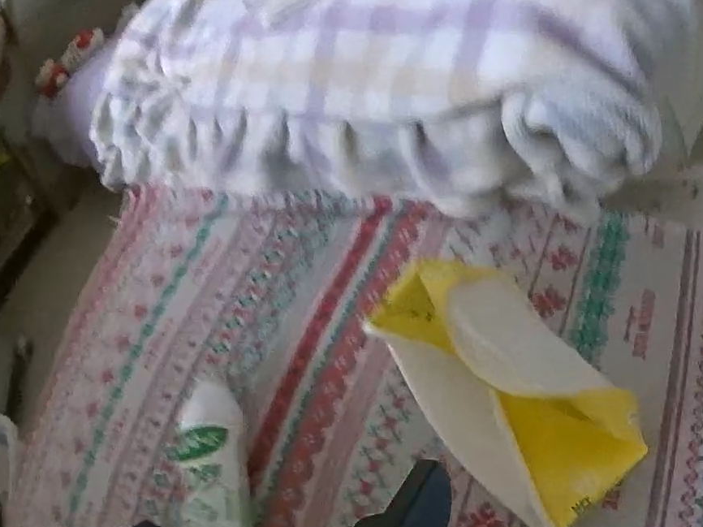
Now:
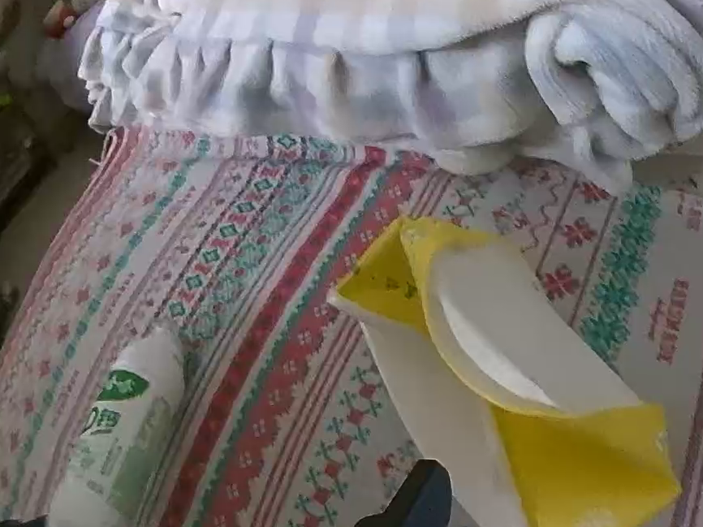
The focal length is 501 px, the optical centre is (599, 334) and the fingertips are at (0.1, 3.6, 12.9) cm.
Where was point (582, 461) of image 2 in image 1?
[568, 437]
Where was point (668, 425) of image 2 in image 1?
[640, 406]
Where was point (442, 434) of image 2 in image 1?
[462, 428]
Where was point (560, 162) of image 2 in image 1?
[540, 200]
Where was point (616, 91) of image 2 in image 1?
[576, 146]
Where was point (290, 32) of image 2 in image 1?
[302, 104]
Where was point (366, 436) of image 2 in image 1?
[400, 437]
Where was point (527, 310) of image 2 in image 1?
[524, 326]
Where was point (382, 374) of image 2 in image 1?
[410, 387]
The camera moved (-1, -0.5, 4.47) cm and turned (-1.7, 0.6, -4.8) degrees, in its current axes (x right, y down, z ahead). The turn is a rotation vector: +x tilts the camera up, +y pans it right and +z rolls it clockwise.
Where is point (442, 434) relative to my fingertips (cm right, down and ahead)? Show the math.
Same point in image 1: (462, 428)
Lens distortion: small
Without the rotation = (462, 428) rotated by (1.7, -0.6, 4.8) degrees = (450, 401)
Parallax in y = 401 − 434 = -33 px
Pixels from centre = 401 − 334 = 67 px
Depth = (focal length × move down − pixels from centre × move ahead) / parallax = (501 × (-0.5) − 67 × 4.47) / (-33) = (-250.5 − 299.49) / (-33) = -549.99 / (-33) = 16.7 cm
Right of the camera ≈ -5.5 cm
Down from the camera ≈ 3.5 cm
Offset = (right, down, depth) − fingertips = (-5.5, 3.5, 16.7) − (0.1, 3.6, 12.9) = (-5.6, -0.1, 3.8) cm
Is that point where the fingertips would close? no
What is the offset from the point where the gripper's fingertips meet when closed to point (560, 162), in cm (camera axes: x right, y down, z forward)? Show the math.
Same point in image 1: (540, 200)
Lens distortion: too large to triangulate
Estimated depth ≈ 22.3 cm
Right of the camera ≈ -1.8 cm
Down from the camera ≈ -8.0 cm
Offset = (right, down, depth) − fingertips = (-1.8, -8.0, 22.3) − (0.1, 3.6, 12.9) = (-1.9, -11.6, 9.4) cm
Is that point where the fingertips would close? no
